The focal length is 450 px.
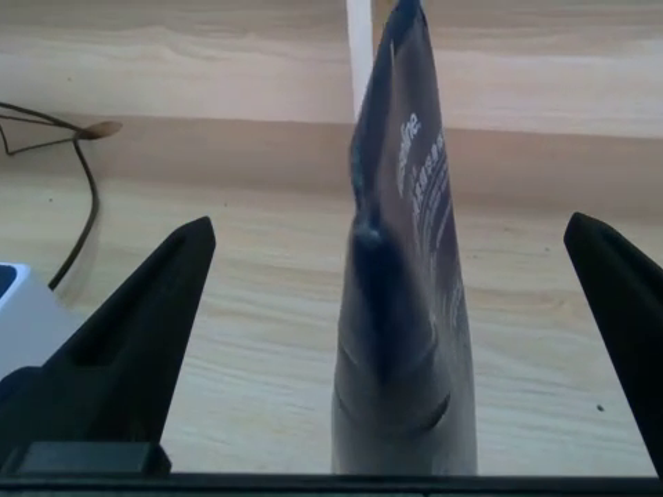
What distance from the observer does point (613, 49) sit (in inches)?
13.80

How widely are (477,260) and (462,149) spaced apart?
14.8 centimetres

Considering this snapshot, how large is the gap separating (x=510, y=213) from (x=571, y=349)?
0.408 ft

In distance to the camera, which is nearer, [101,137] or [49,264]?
[49,264]

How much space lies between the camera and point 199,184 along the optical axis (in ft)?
1.395

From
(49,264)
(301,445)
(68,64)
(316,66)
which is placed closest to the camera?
(301,445)

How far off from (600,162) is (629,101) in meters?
0.060

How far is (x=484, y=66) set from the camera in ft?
1.286

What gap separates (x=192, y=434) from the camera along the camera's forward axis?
236 millimetres

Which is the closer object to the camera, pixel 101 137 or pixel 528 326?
pixel 528 326

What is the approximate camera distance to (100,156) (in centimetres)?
49.2

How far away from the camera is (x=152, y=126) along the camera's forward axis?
1.747ft

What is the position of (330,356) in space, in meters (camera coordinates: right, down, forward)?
(0.000, 0.062, 0.262)

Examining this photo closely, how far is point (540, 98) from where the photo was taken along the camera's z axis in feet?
1.296

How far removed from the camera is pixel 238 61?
0.471m

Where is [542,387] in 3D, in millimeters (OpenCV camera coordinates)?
(110, 72, 229)

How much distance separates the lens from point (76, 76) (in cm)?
54.7

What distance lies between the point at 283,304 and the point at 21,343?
140mm

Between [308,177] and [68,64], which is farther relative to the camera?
[68,64]

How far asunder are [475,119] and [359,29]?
16.4 centimetres

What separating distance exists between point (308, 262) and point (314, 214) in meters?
0.058

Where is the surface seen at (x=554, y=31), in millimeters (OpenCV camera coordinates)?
(182, -177, 356)

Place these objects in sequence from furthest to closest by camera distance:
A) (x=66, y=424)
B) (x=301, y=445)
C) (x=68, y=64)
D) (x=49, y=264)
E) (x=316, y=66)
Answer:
(x=68, y=64), (x=316, y=66), (x=49, y=264), (x=301, y=445), (x=66, y=424)
